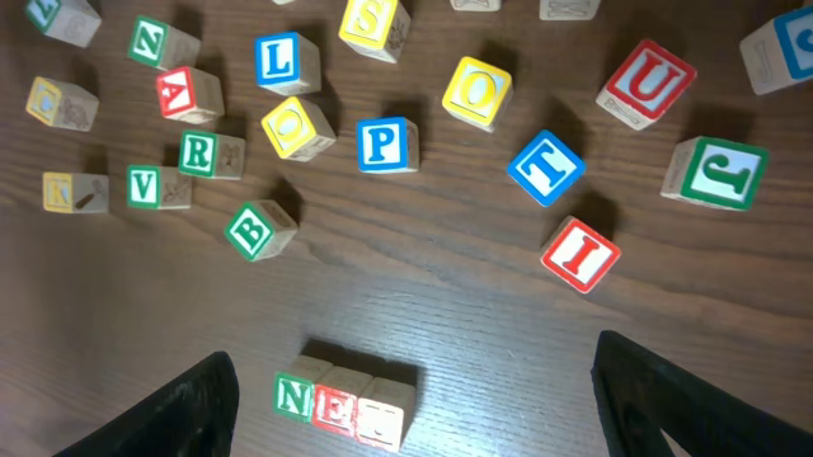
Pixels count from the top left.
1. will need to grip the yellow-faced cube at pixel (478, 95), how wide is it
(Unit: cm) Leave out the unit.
3
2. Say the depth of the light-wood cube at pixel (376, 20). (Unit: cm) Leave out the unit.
24
